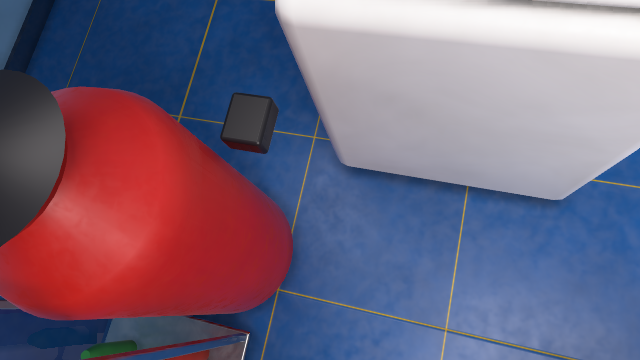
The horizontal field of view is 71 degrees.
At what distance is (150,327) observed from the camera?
1517 millimetres

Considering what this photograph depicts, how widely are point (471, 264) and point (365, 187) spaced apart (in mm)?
423

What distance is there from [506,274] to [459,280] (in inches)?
5.64

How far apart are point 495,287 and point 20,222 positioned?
4.153 feet

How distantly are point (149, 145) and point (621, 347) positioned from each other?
1.382 m

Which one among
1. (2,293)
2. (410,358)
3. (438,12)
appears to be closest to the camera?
(438,12)

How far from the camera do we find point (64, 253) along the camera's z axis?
27.39 inches

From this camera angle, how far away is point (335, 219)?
1538 millimetres

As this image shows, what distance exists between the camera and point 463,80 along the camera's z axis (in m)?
0.816

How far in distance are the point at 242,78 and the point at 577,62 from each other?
1.288m

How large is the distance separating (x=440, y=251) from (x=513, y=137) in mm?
552

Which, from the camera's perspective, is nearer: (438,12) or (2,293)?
(438,12)

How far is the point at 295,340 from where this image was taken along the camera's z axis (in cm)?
145.4

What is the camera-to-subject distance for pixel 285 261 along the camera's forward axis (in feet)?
4.781

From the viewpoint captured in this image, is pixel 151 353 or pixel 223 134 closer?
pixel 151 353

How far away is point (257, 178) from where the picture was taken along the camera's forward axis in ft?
5.340

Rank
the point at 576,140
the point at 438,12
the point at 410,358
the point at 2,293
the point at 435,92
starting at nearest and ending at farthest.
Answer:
1. the point at 438,12
2. the point at 2,293
3. the point at 435,92
4. the point at 576,140
5. the point at 410,358

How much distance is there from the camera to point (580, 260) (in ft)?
4.501

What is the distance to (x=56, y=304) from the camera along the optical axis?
2.381 ft

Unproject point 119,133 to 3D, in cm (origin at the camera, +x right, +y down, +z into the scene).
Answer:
(-33.4, -7.8, 74.9)

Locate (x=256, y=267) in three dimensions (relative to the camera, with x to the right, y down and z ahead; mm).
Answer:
(-170, 235, 1207)

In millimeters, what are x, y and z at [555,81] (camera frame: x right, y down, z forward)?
(394, -165, 752)

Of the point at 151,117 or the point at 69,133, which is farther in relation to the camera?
the point at 151,117
